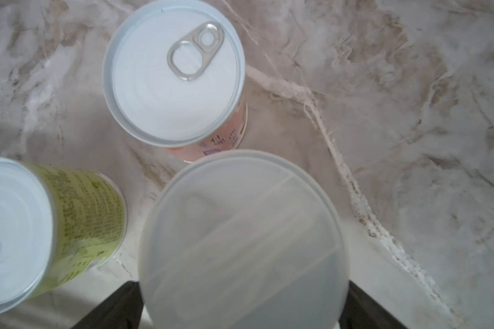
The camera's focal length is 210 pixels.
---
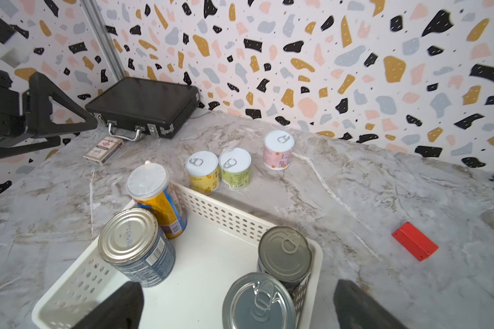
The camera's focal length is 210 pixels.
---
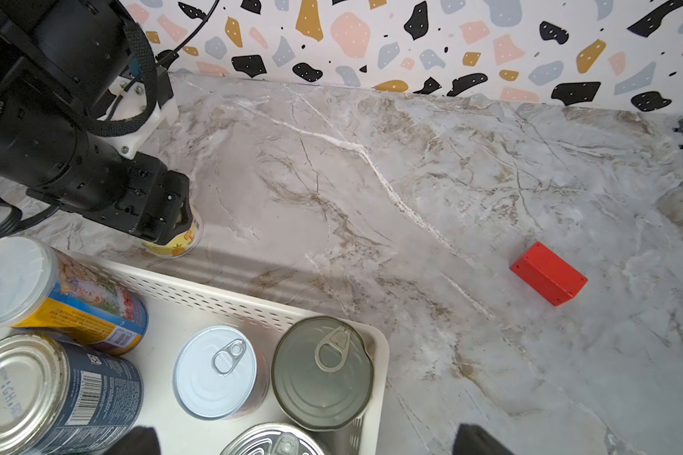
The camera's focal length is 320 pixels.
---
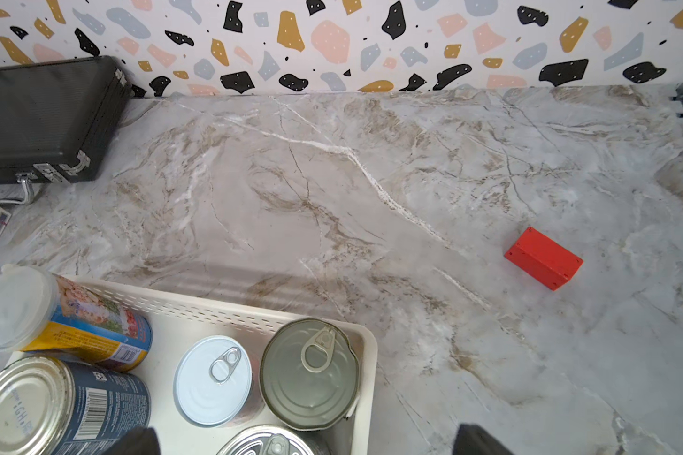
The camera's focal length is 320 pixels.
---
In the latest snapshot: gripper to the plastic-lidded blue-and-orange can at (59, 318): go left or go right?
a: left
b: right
a

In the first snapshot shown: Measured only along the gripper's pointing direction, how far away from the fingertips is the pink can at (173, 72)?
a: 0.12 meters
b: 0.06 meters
b

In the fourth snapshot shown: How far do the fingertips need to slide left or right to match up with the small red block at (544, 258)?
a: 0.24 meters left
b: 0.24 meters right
b

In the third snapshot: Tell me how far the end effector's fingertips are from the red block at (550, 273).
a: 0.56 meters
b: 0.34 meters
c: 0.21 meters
b

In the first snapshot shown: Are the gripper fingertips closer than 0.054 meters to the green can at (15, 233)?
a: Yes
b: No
b

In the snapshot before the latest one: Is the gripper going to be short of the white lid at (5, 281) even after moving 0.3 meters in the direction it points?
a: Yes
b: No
b

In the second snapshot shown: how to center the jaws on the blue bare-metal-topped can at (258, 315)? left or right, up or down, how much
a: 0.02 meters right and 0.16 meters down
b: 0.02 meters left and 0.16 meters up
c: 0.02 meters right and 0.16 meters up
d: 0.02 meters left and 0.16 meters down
a

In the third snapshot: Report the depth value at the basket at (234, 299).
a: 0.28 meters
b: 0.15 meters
a

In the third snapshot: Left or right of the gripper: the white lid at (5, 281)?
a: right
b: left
b

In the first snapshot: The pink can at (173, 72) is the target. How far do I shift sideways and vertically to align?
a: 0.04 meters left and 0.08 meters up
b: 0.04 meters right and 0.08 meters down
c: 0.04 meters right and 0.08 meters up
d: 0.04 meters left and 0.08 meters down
a

